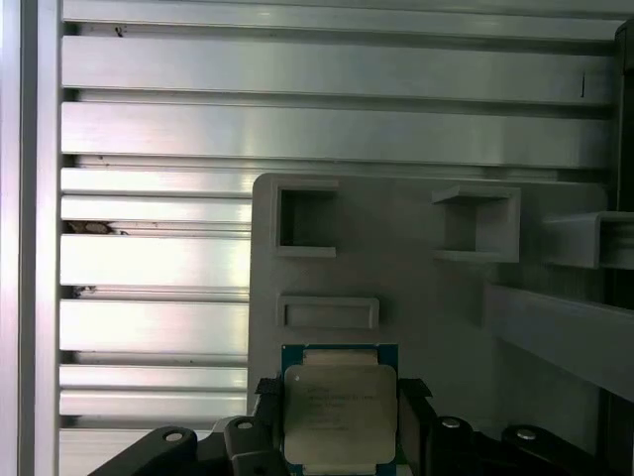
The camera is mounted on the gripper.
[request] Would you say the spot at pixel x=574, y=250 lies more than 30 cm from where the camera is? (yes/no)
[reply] no
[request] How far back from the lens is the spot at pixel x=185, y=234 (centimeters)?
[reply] Roughly 23.8 cm from the viewpoint.
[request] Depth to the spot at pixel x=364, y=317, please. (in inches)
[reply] Approximately 8.8 in.
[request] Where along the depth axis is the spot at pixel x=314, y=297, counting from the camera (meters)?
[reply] Roughly 0.221 m.
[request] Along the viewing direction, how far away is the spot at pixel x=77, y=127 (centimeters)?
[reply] 23.4 cm from the camera.
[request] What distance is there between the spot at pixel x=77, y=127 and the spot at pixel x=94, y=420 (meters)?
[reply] About 0.180 m, straight-line.
